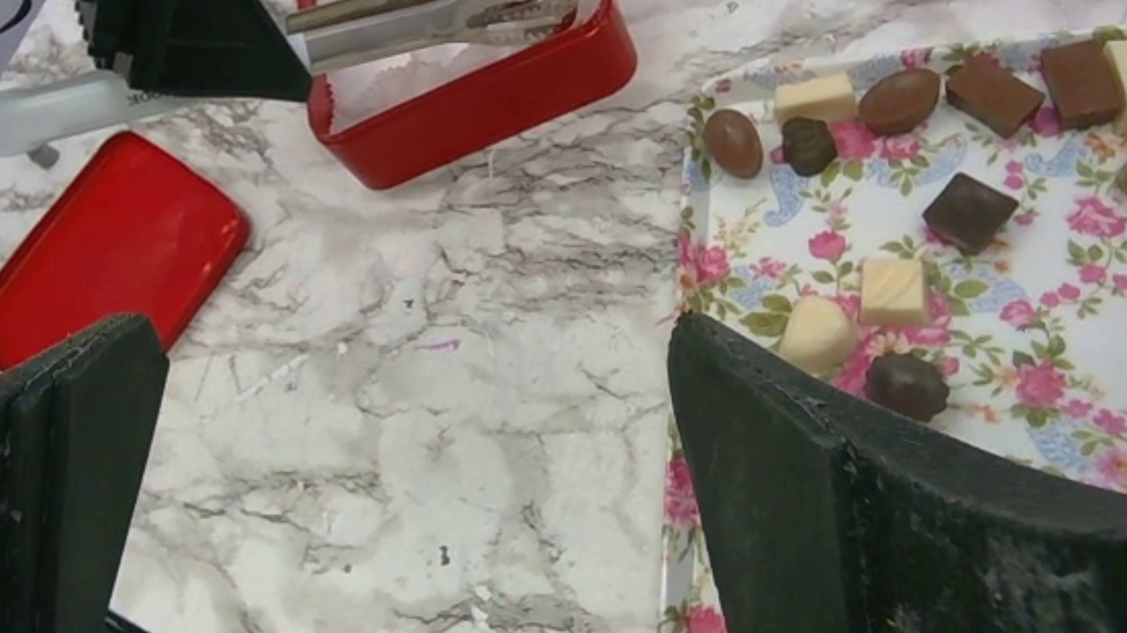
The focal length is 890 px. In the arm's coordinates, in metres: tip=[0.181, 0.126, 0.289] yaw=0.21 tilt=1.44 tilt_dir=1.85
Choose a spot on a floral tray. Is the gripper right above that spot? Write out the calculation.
Floral tray: at (1070, 403)
Going straight down, the gripper lands at: (721, 583)
Gap right in the image ≈ 0.141 m
Gap up in the image ≈ 0.054 m
Image right, in the arm's axes = (cos(yaw), sin(yaw)) = (cos(0.21), sin(0.21)) = (0.978, 0.208)
Image up, in the arm's axes = (-sin(yaw), cos(yaw)) = (-0.208, 0.978)
Move = gap right × image right + gap up × image up = 0.141 × (0.978, 0.208) + 0.054 × (-0.208, 0.978) = (0.127, 0.082) m
Target = tip + move = (0.181, 0.126) + (0.127, 0.082) = (0.308, 0.208) m
Length of the move = √(0.127² + 0.082²) = 0.151 m
Lined up (within 0.02 m)? 0.151 ≥ 0.02, so no
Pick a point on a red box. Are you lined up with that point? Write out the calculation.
Red box: at (572, 70)
Going straight down, the gripper lands at: (721, 583)
Gap right in the image ≈ -0.030 m
Gap up in the image ≈ 0.257 m
Image right, in the arm's axes = (cos(yaw), sin(yaw)) = (cos(0.21), sin(0.21)) = (0.978, 0.208)
Image up, in the arm's axes = (-sin(yaw), cos(yaw)) = (-0.208, 0.978)
Move = gap right × image right + gap up × image up = -0.030 × (0.978, 0.208) + 0.257 × (-0.208, 0.978) = (-0.083, 0.245) m
Target = tip + move = (0.181, 0.126) + (-0.083, 0.245) = (0.098, 0.371) m
Length of the move = √((-0.083)² + 0.245²) = 0.259 m
Lined up (within 0.02 m)? 0.259 ≥ 0.02, so no
